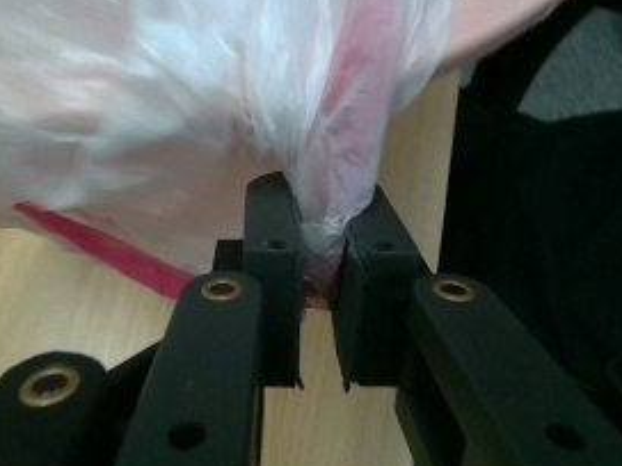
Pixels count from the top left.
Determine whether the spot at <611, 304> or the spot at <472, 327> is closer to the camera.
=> the spot at <472, 327>
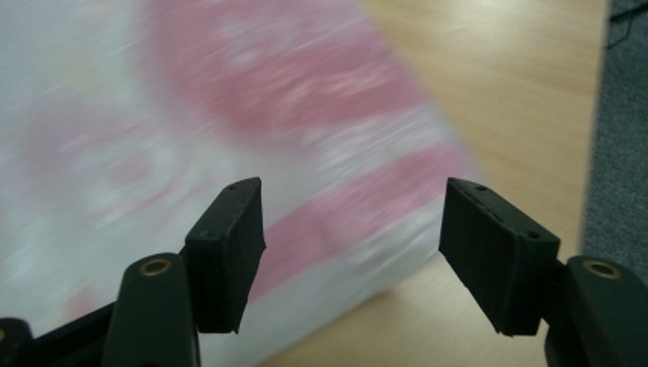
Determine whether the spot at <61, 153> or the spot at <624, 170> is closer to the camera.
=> the spot at <61, 153>
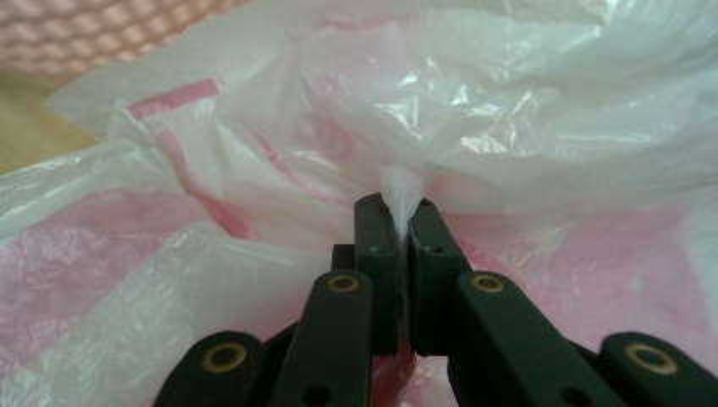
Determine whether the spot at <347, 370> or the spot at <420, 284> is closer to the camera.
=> the spot at <347, 370>
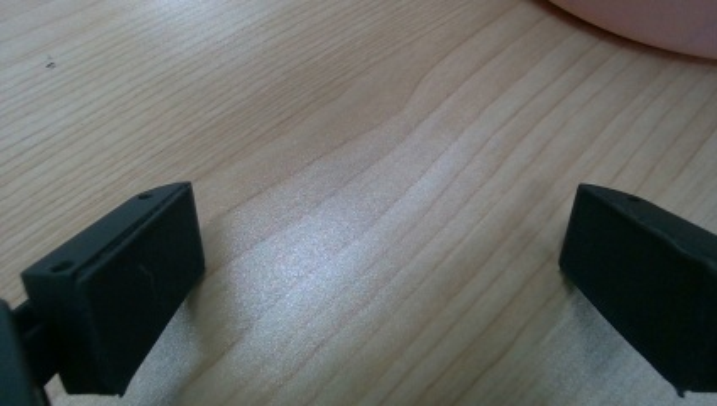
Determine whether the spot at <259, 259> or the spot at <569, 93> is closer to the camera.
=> the spot at <259, 259>
